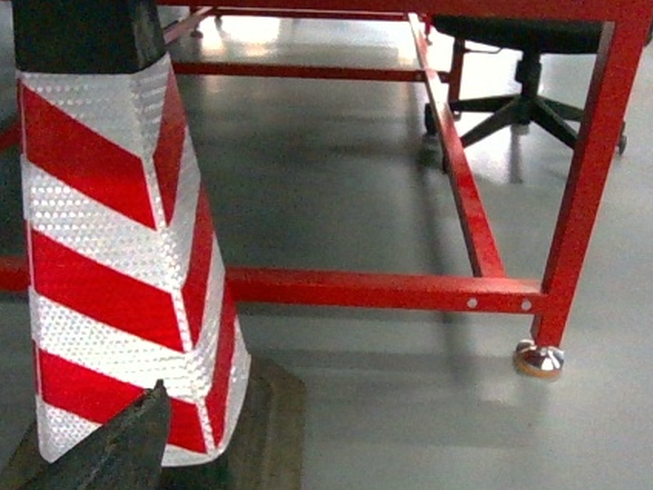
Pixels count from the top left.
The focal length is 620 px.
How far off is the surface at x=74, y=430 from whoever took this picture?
66.0 cm.
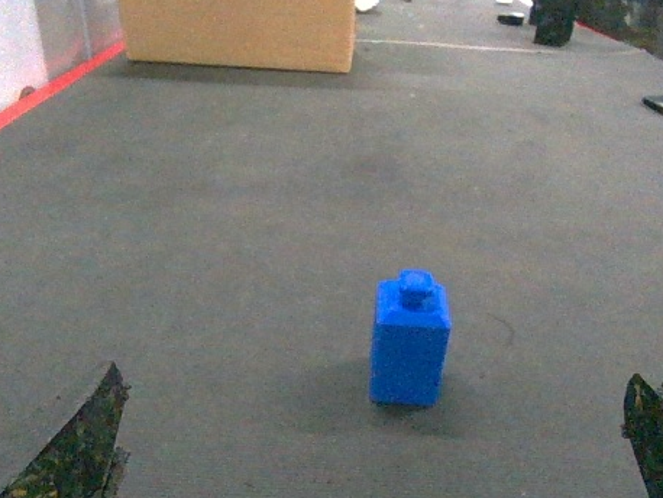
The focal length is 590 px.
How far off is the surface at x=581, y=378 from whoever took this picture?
42.4 cm.
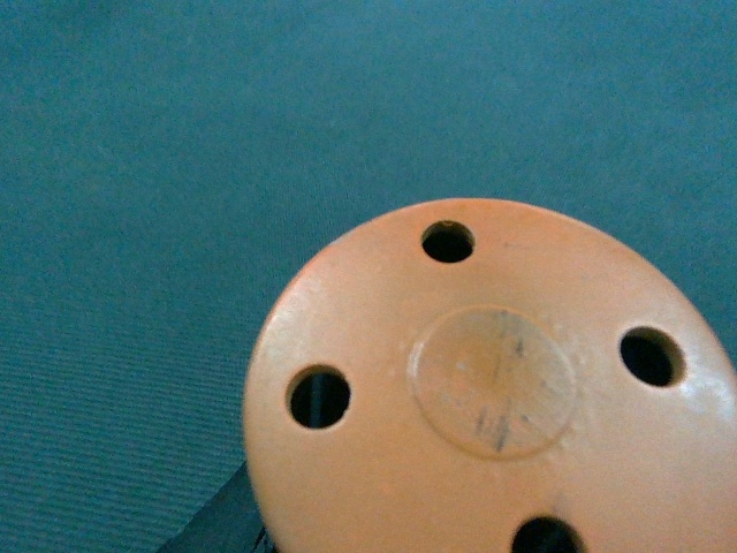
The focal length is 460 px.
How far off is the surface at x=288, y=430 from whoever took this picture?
6.5 cm.
